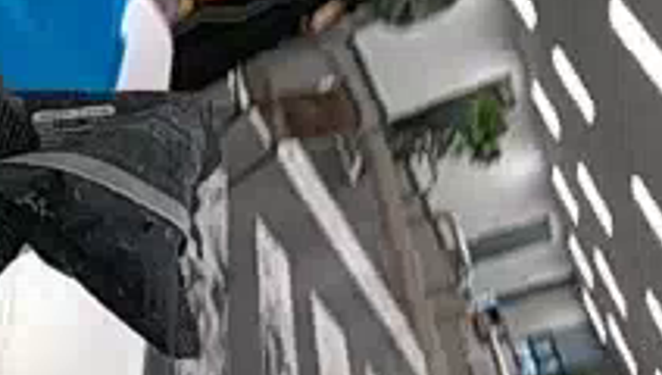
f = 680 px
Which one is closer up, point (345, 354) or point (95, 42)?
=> Closer: point (95, 42)
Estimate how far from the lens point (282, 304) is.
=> 3.3 metres from the camera.
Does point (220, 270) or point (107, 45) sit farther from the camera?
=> Point (220, 270) is further away.
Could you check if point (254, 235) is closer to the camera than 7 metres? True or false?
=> true
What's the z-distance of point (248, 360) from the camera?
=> Looks like 2.7 metres.
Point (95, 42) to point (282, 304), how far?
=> It comes to 2.8 metres.
